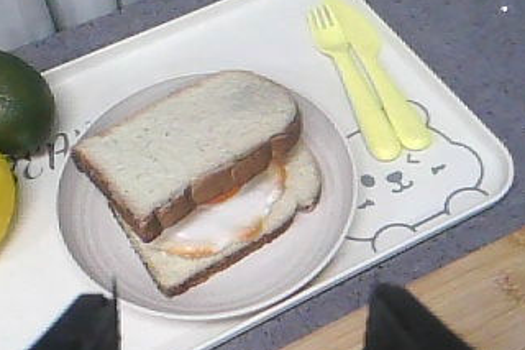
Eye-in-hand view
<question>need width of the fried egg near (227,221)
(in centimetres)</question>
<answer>3.1 centimetres</answer>
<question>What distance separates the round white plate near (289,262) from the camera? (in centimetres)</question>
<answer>51.0 centimetres</answer>
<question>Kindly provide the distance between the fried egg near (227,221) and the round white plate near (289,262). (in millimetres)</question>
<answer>48 millimetres</answer>
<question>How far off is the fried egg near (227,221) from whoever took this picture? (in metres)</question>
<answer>0.504 metres</answer>
